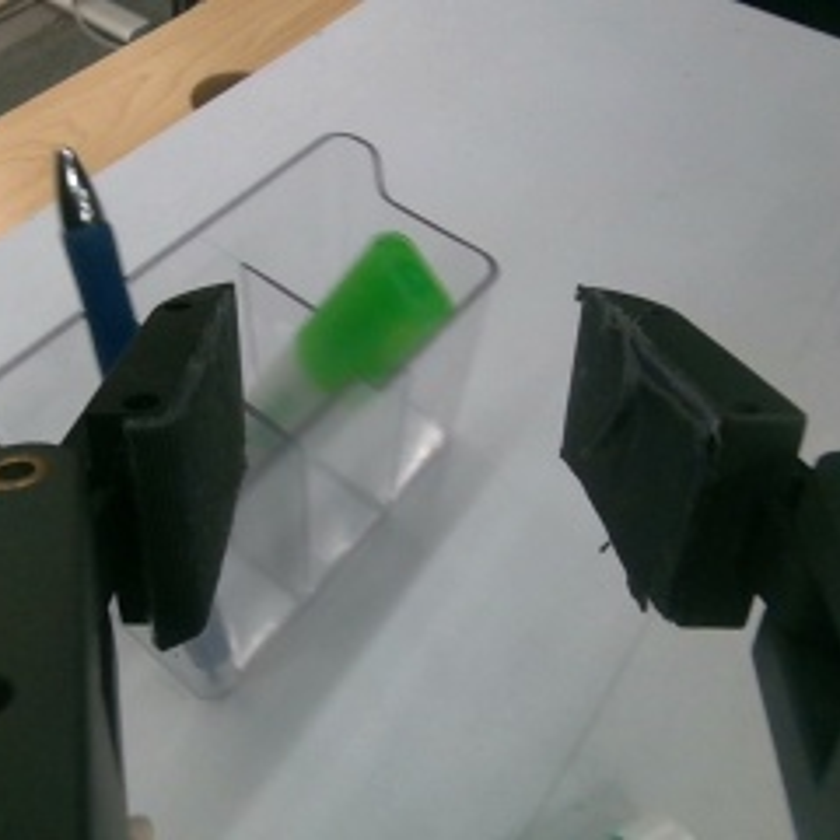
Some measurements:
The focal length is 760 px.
**Question:** Hey, how would you shift the blue pen located at [85, 229] so it ends up where the bright green cap located at [386, 309] is? Use the camera's left/right, up/down and forward/back. Report lengths in mm. Positive means right and down and forward. Return JSON.
**Answer:** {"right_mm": 63, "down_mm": 16, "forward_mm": 8}

**Question:** With the gripper camera view in mind, would the bright green cap located at [386, 309] be narrower than 10 millimetres? Return JSON.
**Answer:** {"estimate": false}

